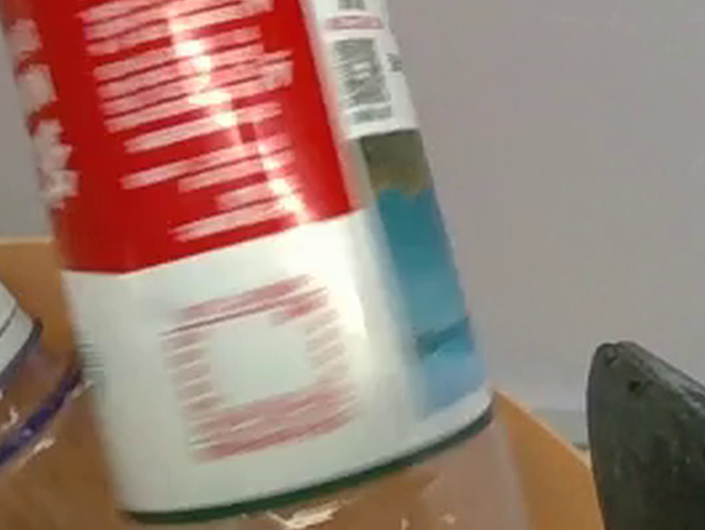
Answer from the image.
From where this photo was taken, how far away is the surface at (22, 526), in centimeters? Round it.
21 centimeters.
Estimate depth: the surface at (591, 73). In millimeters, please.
The camera is 444 millimeters from the surface at (591, 73).
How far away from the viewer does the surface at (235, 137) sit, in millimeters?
Its depth is about 174 millimeters.
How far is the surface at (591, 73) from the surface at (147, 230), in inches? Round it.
roughly 12 inches
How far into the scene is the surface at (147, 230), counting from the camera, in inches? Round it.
7 inches from the camera.
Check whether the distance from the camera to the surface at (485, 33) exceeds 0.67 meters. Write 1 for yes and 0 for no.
0
